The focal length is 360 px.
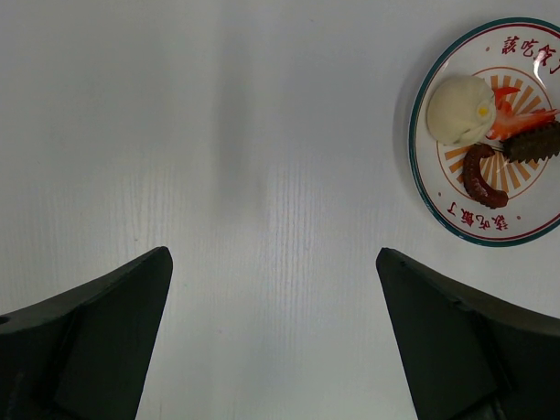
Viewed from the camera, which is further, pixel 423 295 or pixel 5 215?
pixel 5 215

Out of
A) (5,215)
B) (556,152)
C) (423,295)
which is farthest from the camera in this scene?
(556,152)

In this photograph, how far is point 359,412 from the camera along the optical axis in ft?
1.160

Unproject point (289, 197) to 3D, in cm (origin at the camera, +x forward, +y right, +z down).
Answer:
(31.1, 0.8, -1.1)

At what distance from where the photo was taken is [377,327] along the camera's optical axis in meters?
0.343

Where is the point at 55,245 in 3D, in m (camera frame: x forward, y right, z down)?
(0.287, -0.182, 0.029)

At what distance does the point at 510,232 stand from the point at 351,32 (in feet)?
0.768

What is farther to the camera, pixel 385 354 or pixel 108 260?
pixel 385 354

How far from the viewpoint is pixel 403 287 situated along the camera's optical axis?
0.123 metres

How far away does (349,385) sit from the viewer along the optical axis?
347 mm

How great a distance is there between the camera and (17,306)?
289 millimetres

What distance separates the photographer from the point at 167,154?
0.291 metres

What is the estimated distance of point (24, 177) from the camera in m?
0.277

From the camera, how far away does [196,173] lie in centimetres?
29.6

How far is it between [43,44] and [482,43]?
35.4 cm

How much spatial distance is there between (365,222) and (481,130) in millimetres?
122

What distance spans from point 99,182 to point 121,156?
0.028m

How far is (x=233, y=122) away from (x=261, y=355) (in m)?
0.211

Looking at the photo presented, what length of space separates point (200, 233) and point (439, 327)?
23.6 cm

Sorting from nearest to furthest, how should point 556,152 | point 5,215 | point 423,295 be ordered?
point 423,295, point 5,215, point 556,152

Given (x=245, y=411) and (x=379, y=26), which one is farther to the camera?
(x=245, y=411)

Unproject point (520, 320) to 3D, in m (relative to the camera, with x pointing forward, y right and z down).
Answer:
(0.075, 0.052, 0.024)

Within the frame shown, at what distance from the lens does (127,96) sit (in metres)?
0.280
